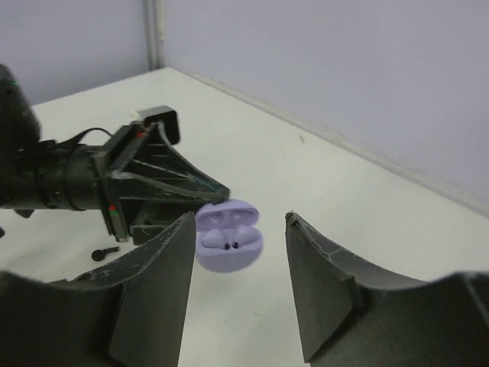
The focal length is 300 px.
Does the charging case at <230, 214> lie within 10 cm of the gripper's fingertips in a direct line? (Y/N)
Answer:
Y.
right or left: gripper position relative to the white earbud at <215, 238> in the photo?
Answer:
Right.
